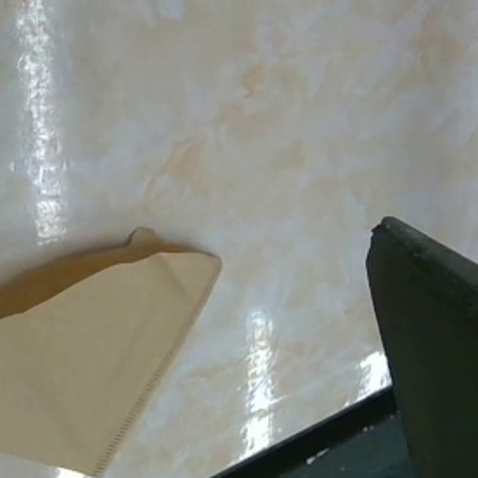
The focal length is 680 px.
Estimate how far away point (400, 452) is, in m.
0.440
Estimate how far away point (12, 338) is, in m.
0.252
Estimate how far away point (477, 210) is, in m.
0.427
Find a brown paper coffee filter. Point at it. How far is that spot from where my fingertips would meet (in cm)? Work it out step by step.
Where the fingertips would meet: at (170, 235), depth ≈ 14.9 cm
Brown paper coffee filter: at (71, 347), depth ≈ 27.1 cm
Ahead = object depth - fingertip depth = 27.1 - 14.9 = 12.2 cm
Right of the fingertips ≈ -3.9 cm
Down from the fingertips ≈ 6.1 cm
Total distance = √(ahead² + right² + down²) = √(12.2² + (-3.9)² + 6.1²) = 14.2 cm
